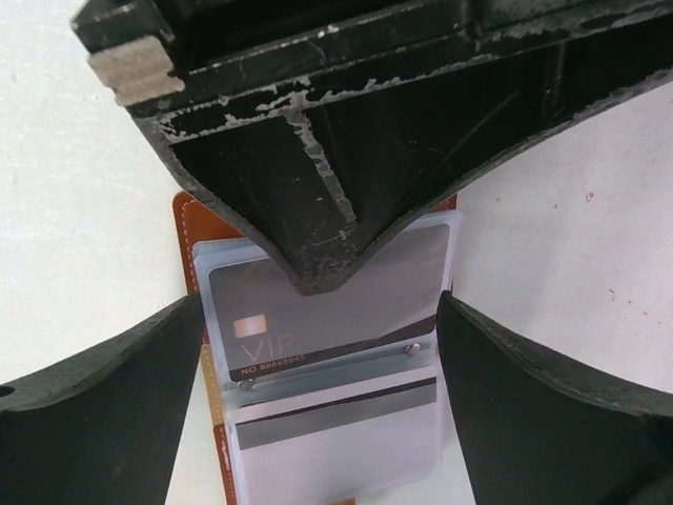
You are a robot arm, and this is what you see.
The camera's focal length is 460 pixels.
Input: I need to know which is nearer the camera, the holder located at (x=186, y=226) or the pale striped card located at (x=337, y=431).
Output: The holder.
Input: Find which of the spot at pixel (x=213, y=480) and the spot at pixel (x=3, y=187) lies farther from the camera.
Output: The spot at pixel (x=213, y=480).
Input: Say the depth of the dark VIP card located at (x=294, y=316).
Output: Around 16.2 centimetres.
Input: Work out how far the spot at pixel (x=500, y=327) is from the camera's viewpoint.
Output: Around 11.4 centimetres.
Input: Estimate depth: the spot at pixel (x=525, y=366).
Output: Around 8.8 centimetres.
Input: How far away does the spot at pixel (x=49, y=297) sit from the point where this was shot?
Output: Around 15.0 centimetres.
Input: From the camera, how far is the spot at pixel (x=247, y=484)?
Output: Around 18.1 centimetres.
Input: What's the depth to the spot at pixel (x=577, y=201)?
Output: Around 19.9 centimetres.
